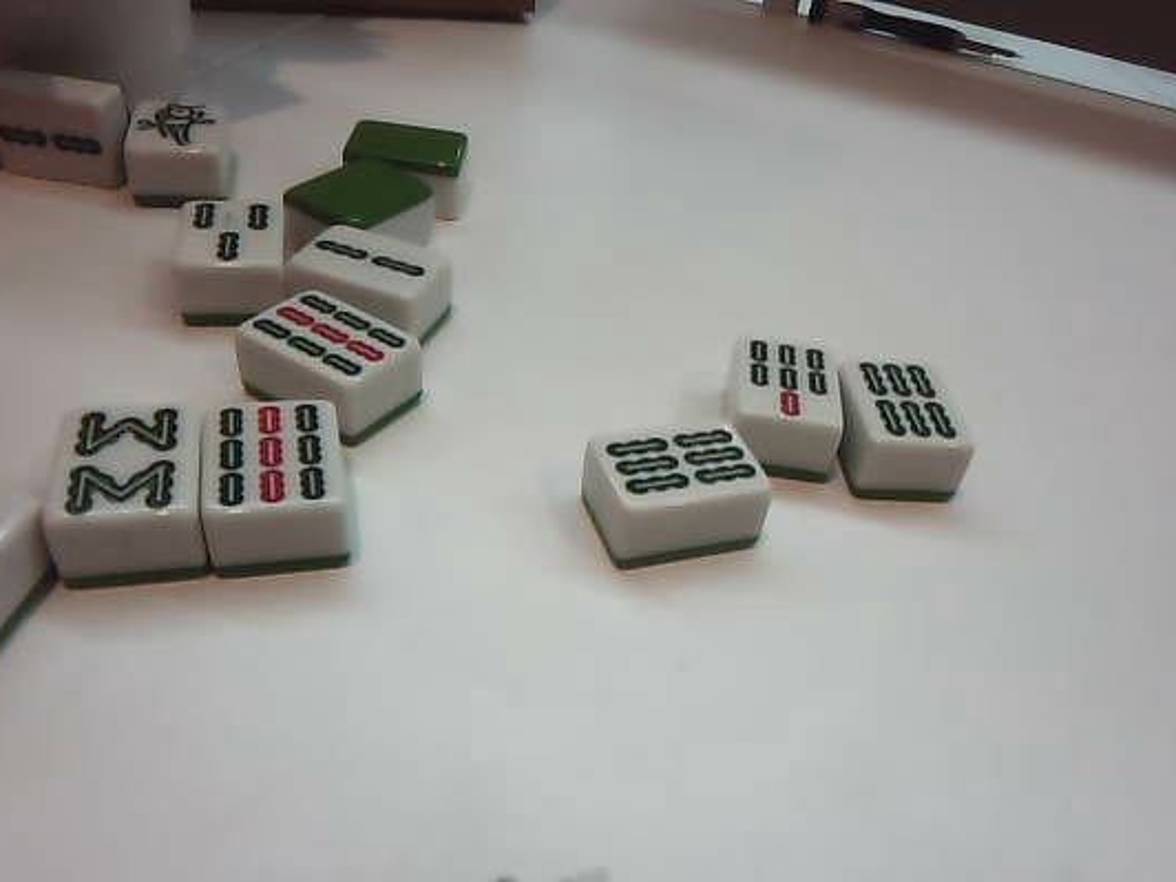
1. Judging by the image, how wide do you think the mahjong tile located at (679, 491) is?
5.0 cm
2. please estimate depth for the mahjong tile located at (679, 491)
27.1 cm
